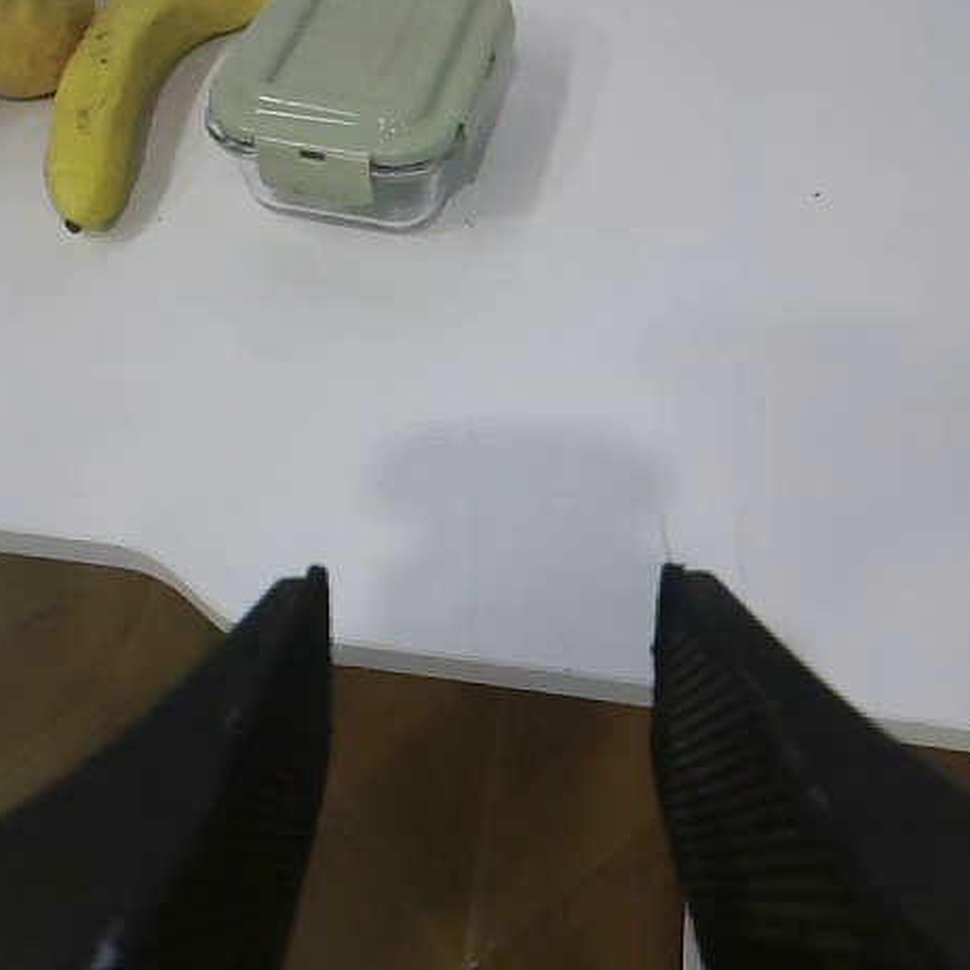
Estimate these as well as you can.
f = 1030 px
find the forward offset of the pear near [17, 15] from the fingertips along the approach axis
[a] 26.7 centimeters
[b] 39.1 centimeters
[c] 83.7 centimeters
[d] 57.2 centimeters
b
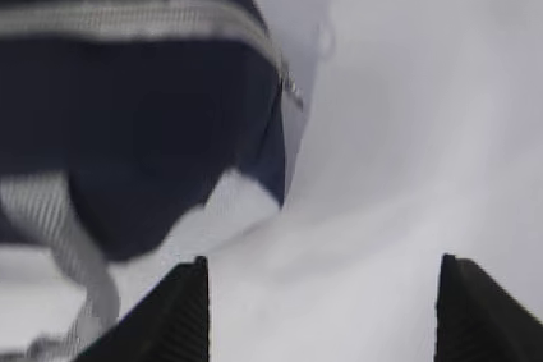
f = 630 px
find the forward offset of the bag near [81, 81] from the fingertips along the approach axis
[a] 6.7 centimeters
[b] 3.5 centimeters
a
